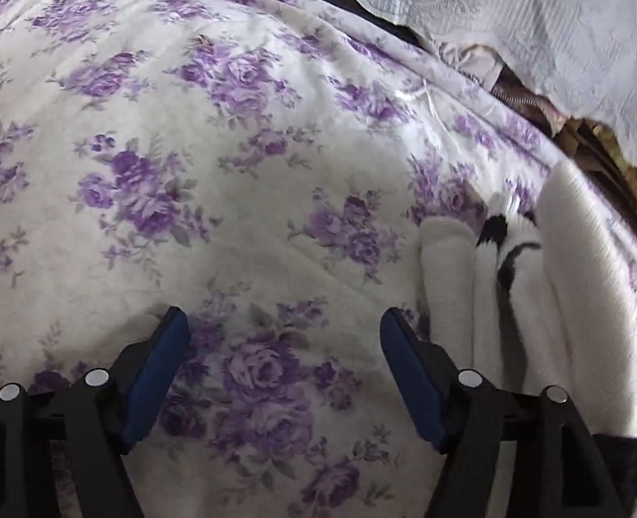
From where the picture was taken, the spot at pixel (x=231, y=393) is about 10.1 centimeters away.
Given the spot at pixel (x=272, y=228) and the spot at pixel (x=20, y=320), the farther one from the lens is the spot at pixel (x=272, y=228).
Depth-wise, of the spot at pixel (x=278, y=473) and the spot at pixel (x=358, y=266), the nearer is the spot at pixel (x=278, y=473).
The spot at pixel (x=291, y=191) appears at a camera distance of 15.1 centimeters.
Looking through the camera, the spot at pixel (x=214, y=188) is about 13.3 centimeters away.
